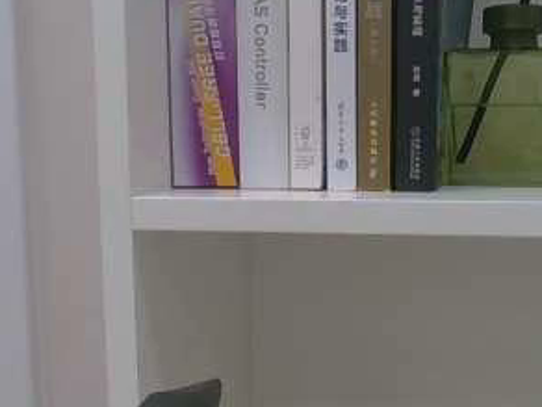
Query: How far is pixel 513,47 from where the picture was taken? Reply in plain English.
Result: Depth: 18.1 in.
Query: What's the distance between pixel 69,86 and pixel 151,0? Reply in plain English.
Result: ~10.2 in
Query: How long would a straight line from pixel 476,313 to pixel 67,266 be? Reply in plain English.
Result: About 14.4 in apart.
Query: Range to pixel 377,103? Reply in plain English.
Result: The depth is 16.4 in.
Query: Distance of pixel 136,6 from the lens? Reply in plain English.
Result: Looks like 16.0 in.
